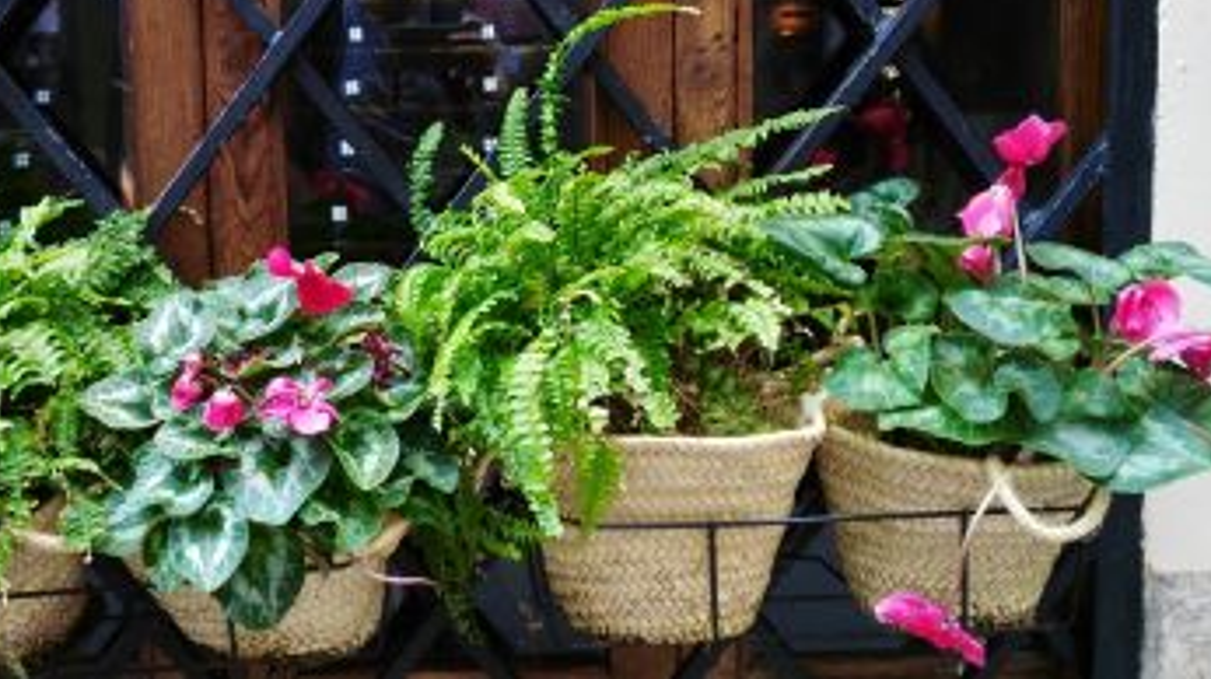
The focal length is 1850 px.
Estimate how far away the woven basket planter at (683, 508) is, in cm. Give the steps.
Endpoints: (571, 623), (816, 401)
True span ≈ 39.3 cm
Apparent span = √((816 - 571)² + (623 - 401)²) = 331 px
Distance = focal length × true span / apparent span = 1850 × 39.3 / 331 = 219.7 cm
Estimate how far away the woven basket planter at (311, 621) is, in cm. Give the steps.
Endpoints: (158, 606), (407, 532)
True span ≈ 30.8 cm
Apparent span = √((407 - 158)² + (606 - 532)²) = 260 px
Distance = focal length × true span / apparent span = 1850 × 30.8 / 260 = 219.2 cm
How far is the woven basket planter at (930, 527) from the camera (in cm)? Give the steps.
Endpoints: (818, 451), (1085, 507)
True span ≈ 33.1 cm
Apparent span = √((1085 - 818)² + (507 - 451)²) = 273 px
Distance = focal length × true span / apparent span = 1850 × 33.1 / 273 = 224.3 cm
